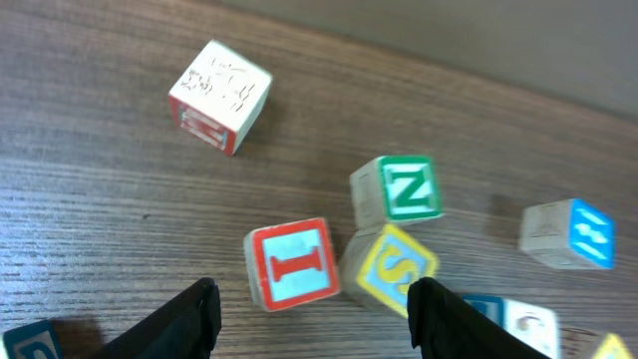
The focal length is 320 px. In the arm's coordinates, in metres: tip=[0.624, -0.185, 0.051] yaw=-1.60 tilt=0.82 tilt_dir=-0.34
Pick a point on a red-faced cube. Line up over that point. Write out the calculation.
Red-faced cube: at (293, 278)
Going straight down, the gripper lands at: (293, 292)
Gap right in the picture ~ 0.000 m
Gap up in the picture ~ 0.005 m
Picture right, in the arm's axes = (cos(yaw), sin(yaw)) = (cos(-1.60), sin(-1.60)) = (-0.029, -1.000)
Picture up, in the arm's axes = (-sin(yaw), cos(yaw)) = (1.000, -0.029)
Move = gap right * picture right + gap up * picture up = 0.000 * (-0.029, -1.000) + 0.005 * (1.000, -0.029) = (0.005, 0.000) m
New position = tip + move = (0.624, -0.185) + (0.005, 0.000) = (0.629, -0.185) m
Length of the move = sqrt(0.005**2 + 0.000**2) = 0.005 m
Lined up before moving (within 0.02 m)? 0.005 < 0.02, so yes
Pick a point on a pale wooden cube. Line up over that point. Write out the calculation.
Pale wooden cube: at (386, 260)
Going straight down, the gripper lands at: (293, 292)
Gap right in the picture ~ 0.039 m
Gap up in the picture ~ 0.013 m
Picture right, in the arm's axes = (cos(yaw), sin(yaw)) = (cos(-1.60), sin(-1.60)) = (-0.029, -1.000)
Picture up, in the arm's axes = (-sin(yaw), cos(yaw)) = (1.000, -0.029)
Move = gap right * picture right + gap up * picture up = 0.039 * (-0.029, -1.000) + 0.013 * (1.000, -0.029) = (0.012, -0.039) m
New position = tip + move = (0.624, -0.185) + (0.012, -0.039) = (0.636, -0.224) m
Length of the move = sqrt(0.012**2 + (-0.039)**2) = 0.041 m
Lined up before moving (within 0.02 m)? 0.041 >= 0.02, so no
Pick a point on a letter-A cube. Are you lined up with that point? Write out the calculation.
Letter-A cube: at (217, 94)
Going straight down, the gripper lands at: (293, 292)
Gap right in the picture ~ -0.035 m
Gap up in the picture ~ 0.077 m
Picture right, in the arm's axes = (cos(yaw), sin(yaw)) = (cos(-1.60), sin(-1.60)) = (-0.029, -1.000)
Picture up, in the arm's axes = (-sin(yaw), cos(yaw)) = (1.000, -0.029)
Move = gap right * picture right + gap up * picture up = -0.035 * (-0.029, -1.000) + 0.077 * (1.000, -0.029) = (0.078, 0.033) m
New position = tip + move = (0.624, -0.185) + (0.078, 0.033) = (0.702, -0.152) m
Length of the move = sqrt(0.078**2 + 0.033**2) = 0.085 m
Lined up (within 0.02 m)? 0.085 >= 0.02, so no
